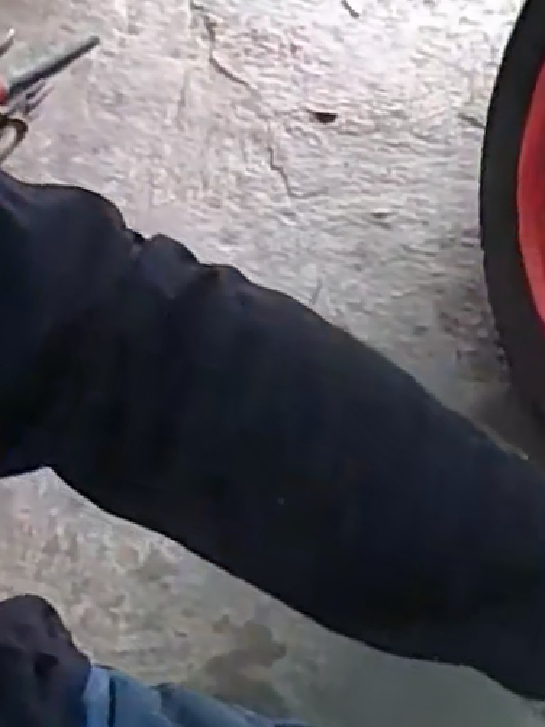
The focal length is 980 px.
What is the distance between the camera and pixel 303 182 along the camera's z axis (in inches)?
41.04

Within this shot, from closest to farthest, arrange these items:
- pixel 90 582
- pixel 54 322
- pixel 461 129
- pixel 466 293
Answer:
pixel 54 322 < pixel 90 582 < pixel 466 293 < pixel 461 129

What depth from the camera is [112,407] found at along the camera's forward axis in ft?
1.140

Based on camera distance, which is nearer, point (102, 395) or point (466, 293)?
point (102, 395)

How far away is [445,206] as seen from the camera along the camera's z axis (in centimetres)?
102.7

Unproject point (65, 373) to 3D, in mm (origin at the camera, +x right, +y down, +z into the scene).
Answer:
(-71, 3, 341)

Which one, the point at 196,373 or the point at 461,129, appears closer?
the point at 196,373

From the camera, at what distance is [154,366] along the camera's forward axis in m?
0.336

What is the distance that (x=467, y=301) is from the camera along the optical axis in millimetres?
954

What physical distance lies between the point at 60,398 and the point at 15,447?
0.032 m

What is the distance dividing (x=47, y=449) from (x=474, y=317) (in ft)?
2.113

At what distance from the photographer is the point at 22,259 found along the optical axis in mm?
318

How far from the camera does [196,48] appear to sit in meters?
1.149

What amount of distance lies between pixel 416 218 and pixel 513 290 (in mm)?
174

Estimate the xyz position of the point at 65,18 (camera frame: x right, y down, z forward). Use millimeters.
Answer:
(-251, -419, 1176)

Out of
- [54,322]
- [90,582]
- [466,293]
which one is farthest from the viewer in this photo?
[466,293]

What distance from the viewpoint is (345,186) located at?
1.041 m

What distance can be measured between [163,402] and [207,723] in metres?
0.205

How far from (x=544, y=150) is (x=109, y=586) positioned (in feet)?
1.621

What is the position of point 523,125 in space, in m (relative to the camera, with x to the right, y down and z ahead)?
(0.203, -0.192, 0.783)

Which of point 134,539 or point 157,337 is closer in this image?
point 157,337

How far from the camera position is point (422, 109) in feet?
3.636

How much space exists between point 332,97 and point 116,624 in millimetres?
637
